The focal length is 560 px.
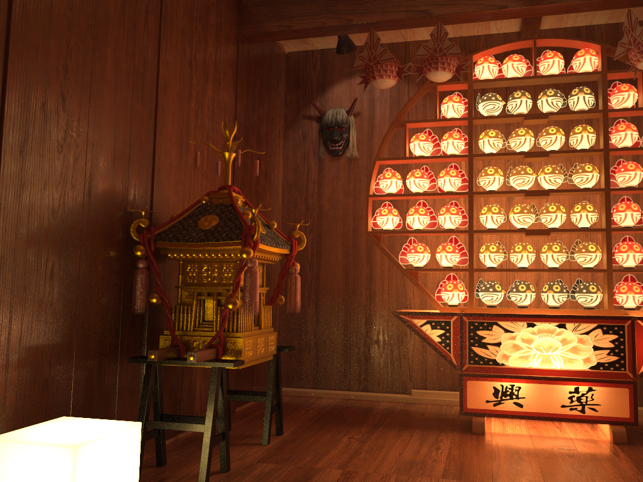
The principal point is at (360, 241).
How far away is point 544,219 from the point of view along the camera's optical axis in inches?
122

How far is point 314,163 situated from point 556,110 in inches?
68.0

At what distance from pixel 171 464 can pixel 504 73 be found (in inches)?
106

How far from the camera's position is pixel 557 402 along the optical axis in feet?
9.38

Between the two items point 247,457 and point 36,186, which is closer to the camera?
point 36,186

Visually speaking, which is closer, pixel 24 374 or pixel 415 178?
pixel 24 374

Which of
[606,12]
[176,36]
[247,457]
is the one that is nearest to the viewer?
[247,457]

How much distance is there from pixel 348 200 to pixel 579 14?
1.96m

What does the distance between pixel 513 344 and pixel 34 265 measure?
7.33 ft

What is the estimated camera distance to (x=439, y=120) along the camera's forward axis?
3.27m

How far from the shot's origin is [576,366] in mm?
2856

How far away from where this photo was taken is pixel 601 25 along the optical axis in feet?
12.2

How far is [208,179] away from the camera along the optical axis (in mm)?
3022

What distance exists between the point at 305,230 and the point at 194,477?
7.09 feet

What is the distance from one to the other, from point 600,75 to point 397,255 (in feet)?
5.51

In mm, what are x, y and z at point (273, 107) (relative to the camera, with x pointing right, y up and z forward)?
(-619, 955, 3953)

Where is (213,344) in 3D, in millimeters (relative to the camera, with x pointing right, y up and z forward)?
(-596, -420, 2258)

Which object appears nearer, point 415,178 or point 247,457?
point 247,457

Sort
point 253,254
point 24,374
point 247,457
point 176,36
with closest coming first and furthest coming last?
point 24,374
point 253,254
point 247,457
point 176,36

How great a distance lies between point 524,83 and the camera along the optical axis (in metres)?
3.24

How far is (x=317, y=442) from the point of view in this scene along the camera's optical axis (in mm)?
2676

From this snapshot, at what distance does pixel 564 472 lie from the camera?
7.43ft

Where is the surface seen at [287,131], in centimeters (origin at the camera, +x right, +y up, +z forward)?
(-54, 82, 416)
